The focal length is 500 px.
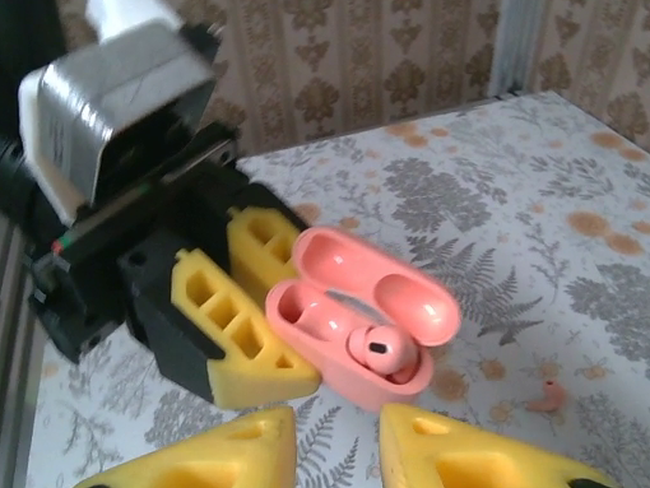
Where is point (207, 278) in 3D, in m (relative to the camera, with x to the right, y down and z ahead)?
(-0.040, 0.012, 0.170)

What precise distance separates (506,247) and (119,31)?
439 mm

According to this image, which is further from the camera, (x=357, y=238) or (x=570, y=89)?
(x=570, y=89)

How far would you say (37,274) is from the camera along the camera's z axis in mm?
165

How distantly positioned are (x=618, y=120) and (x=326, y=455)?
1.880ft

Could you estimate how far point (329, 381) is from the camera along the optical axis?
170mm

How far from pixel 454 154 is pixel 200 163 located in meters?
0.494

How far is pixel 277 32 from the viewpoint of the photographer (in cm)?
65.6

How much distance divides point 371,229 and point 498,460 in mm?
471

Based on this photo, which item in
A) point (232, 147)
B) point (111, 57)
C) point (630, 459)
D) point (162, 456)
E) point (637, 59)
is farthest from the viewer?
point (637, 59)

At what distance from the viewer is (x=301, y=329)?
0.170 meters

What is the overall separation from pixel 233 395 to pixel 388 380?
0.176 feet

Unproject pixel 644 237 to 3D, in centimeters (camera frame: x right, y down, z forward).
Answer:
(32.5, -0.6, 49.8)

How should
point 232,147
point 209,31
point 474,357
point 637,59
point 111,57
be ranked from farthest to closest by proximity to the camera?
point 637,59 → point 474,357 → point 232,147 → point 209,31 → point 111,57

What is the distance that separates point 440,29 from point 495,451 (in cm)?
75.7

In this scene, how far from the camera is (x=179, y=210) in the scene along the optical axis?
189 mm

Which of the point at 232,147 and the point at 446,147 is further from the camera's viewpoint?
the point at 446,147

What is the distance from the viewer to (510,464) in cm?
6.8

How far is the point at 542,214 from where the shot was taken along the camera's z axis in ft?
1.755

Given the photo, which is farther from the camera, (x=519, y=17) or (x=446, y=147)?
(x=519, y=17)

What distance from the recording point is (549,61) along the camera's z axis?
0.735 meters

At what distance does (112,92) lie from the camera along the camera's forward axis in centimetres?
12.1

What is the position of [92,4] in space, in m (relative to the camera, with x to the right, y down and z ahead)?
(-0.071, -0.074, 0.151)
